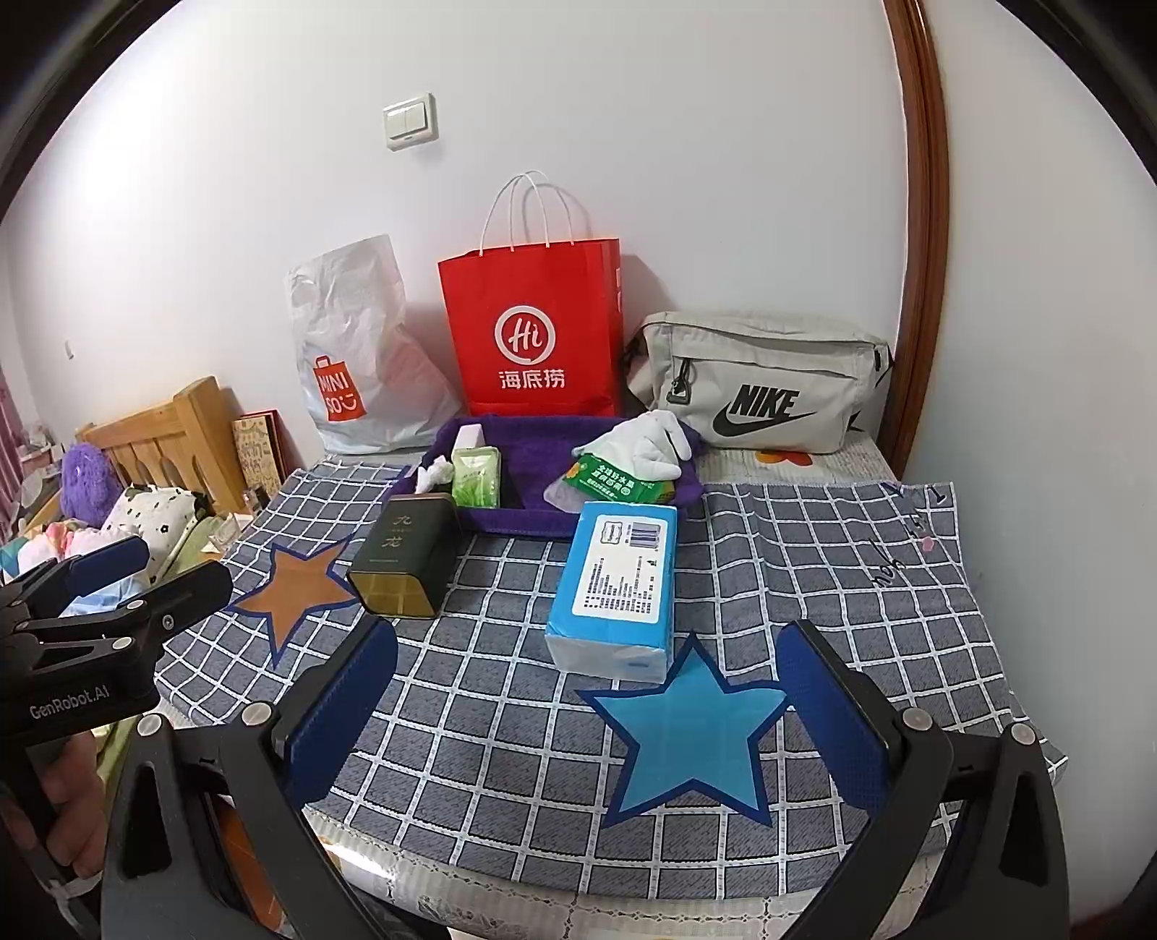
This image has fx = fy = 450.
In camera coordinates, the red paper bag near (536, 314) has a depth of 547 millimetres.
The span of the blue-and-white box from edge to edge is 88 millimetres.
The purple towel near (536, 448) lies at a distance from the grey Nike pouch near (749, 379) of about 303 millimetres.
